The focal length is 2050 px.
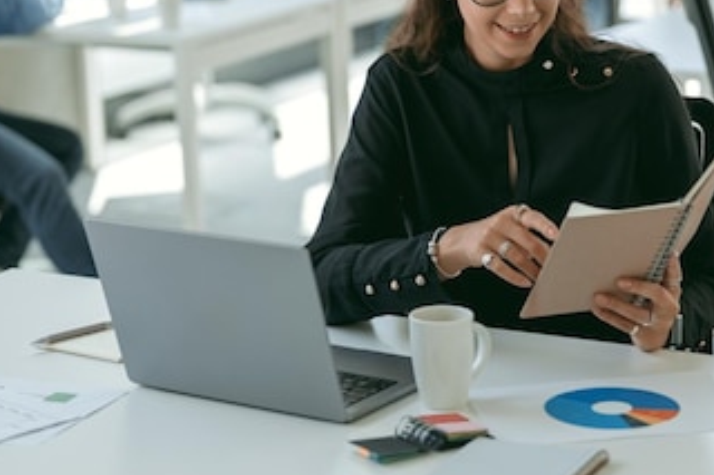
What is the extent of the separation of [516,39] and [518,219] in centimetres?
36

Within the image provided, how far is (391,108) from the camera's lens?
2.87 metres

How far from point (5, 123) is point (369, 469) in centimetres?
323

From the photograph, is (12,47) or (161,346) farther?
(12,47)

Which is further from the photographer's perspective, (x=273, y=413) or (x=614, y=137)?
(x=614, y=137)

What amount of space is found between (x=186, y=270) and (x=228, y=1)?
3416 millimetres

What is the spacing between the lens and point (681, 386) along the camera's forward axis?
242 centimetres

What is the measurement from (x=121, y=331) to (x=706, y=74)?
223cm

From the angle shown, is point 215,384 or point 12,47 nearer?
point 215,384

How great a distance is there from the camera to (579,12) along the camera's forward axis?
9.47ft

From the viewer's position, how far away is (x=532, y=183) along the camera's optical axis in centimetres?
283

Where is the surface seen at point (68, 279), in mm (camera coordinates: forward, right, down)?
(3006, -423, 62)

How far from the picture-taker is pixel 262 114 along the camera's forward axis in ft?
24.6

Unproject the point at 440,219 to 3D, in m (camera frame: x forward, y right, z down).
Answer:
(2.87, 0.12, -0.03)

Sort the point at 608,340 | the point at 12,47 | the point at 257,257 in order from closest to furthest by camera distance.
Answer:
1. the point at 257,257
2. the point at 608,340
3. the point at 12,47

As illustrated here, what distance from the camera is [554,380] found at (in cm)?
248

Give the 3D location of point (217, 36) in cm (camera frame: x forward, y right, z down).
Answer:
(523, -36, -51)

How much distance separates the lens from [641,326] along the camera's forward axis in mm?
2519

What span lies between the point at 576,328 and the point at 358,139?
0.41 m

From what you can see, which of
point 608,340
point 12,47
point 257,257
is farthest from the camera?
point 12,47

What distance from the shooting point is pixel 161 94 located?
7.41 metres

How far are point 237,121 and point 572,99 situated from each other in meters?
4.75

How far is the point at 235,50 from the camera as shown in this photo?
5371 millimetres
